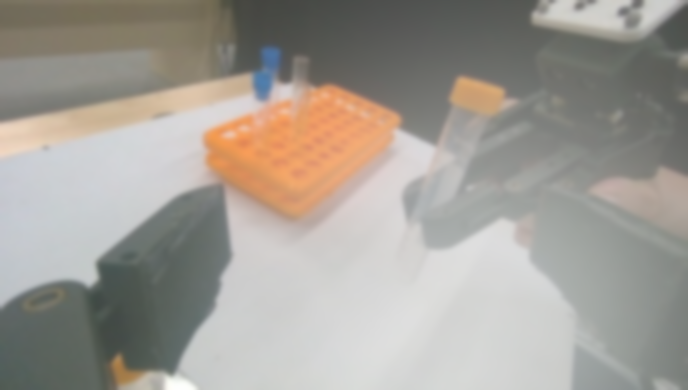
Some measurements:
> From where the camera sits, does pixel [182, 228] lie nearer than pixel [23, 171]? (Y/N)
Y
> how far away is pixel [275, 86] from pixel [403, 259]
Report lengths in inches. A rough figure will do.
10
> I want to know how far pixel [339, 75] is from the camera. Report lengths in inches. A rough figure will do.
52
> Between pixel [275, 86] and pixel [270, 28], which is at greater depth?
pixel [270, 28]
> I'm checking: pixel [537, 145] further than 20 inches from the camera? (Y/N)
N
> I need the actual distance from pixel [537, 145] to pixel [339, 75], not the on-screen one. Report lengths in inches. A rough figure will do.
47
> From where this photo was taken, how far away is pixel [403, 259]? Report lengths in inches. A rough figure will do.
7
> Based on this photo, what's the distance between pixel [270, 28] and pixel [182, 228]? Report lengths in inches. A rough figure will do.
58
